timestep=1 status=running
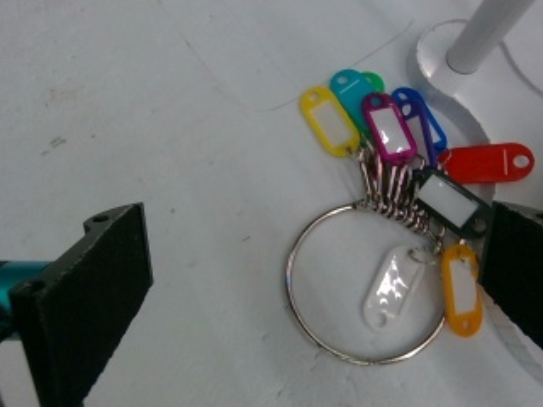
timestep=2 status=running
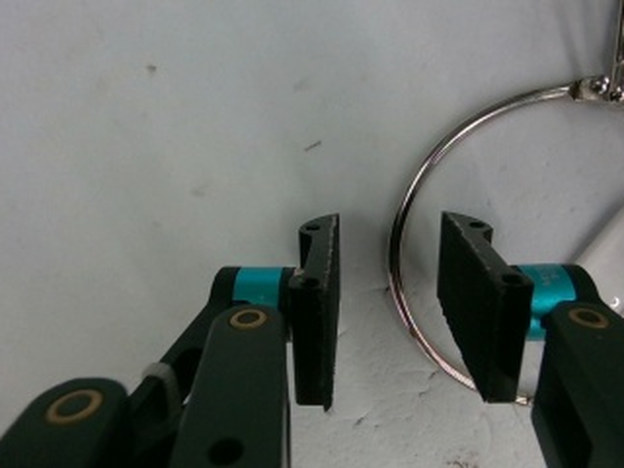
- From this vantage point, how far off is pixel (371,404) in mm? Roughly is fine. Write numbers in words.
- one hundred twenty millimetres
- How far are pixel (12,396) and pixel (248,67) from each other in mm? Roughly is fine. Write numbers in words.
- one hundred twenty-two millimetres
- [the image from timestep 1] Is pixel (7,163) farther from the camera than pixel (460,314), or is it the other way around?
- pixel (7,163)
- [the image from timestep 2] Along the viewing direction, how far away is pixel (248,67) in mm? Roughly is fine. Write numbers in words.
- one hundred four millimetres
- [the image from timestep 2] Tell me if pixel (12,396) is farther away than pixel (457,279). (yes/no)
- yes
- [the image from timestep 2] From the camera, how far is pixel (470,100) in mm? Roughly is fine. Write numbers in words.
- ninety-eight millimetres
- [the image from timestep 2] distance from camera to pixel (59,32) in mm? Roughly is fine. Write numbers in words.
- one hundred nine millimetres
